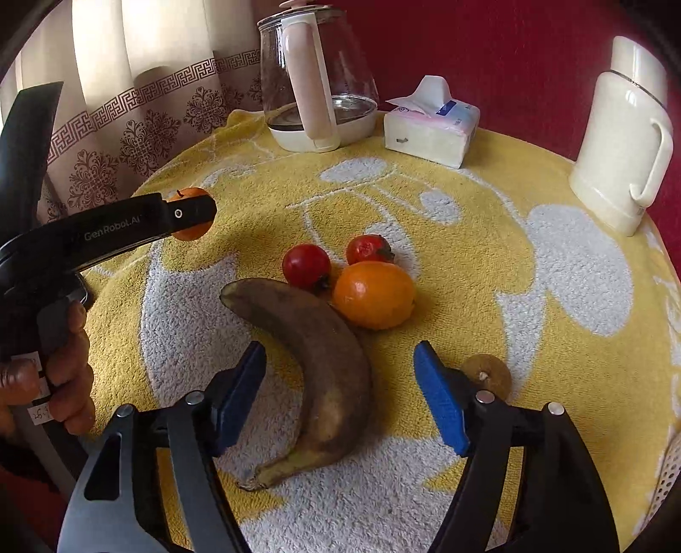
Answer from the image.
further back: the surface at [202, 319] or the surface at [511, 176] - The surface at [511, 176].
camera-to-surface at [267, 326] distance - 132 mm.
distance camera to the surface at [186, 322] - 156 mm.
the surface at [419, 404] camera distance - 113 mm.
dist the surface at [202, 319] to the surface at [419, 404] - 141 mm.
